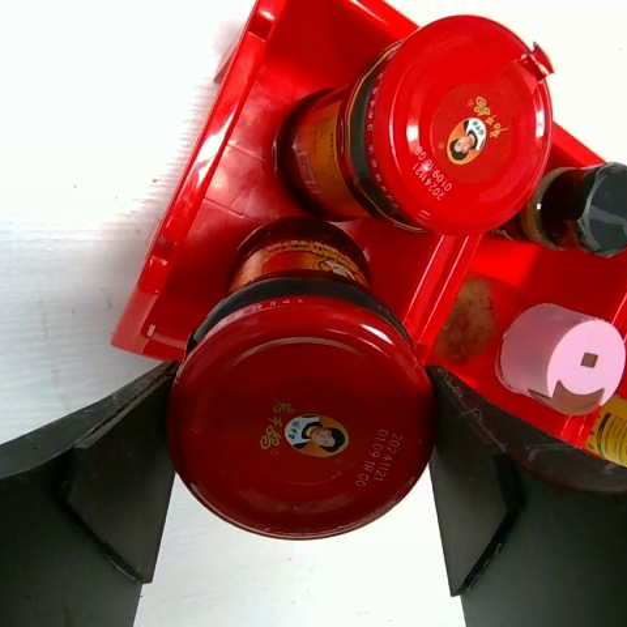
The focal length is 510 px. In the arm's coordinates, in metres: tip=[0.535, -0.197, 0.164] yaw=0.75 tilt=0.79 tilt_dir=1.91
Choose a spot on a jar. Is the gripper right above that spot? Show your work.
Jar: pixel (433, 144)
Going straight down, the gripper lands at: (304, 375)
Offset right in the image: about 0.041 m
Offset up in the image: about 0.067 m
Image right, in the arm's axes = (cos(yaw), sin(yaw)) = (cos(0.75), sin(0.75)) = (0.732, 0.682)
Image up, in the arm's axes = (-sin(yaw), cos(yaw)) = (-0.682, 0.732)
Move = offset right * image right + offset up * image up = 0.041 * (0.732, 0.682) + 0.067 * (-0.682, 0.732) = (-0.016, 0.077) m
Goal = tip + move = (0.535, -0.197) + (-0.016, 0.077) = (0.519, -0.120) m
Distance to move = sqrt((-0.016)^2 + 0.077^2) = 0.079 m
Lined up (within 0.02 m)? 0.079 >= 0.02, so no
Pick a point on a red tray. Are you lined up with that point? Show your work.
Red tray: pixel (282, 59)
Going straight down, the gripper lands at: (304, 375)
Offset right in the image: about 0.032 m (as if seen from straight overhead; perspective puts the point's pixel left of the landing spot)
Offset up in the image: about 0.124 m
Image right, in the arm's axes = (cos(yaw), sin(yaw)) = (cos(0.75), sin(0.75)) = (0.732, 0.682)
Image up, in the arm's axes = (-sin(yaw), cos(yaw)) = (-0.682, 0.732)
Move = offset right * image right + offset up * image up = 0.032 * (0.732, 0.682) + 0.124 * (-0.682, 0.732) = (-0.061, 0.113) m
Goal = tip + move = (0.535, -0.197) + (-0.061, 0.113) = (0.474, -0.084) m
Distance to move = sqrt((-0.061)^2 + 0.113^2) = 0.128 m
Lined up (within 0.02 m)? 0.128 >= 0.02, so no
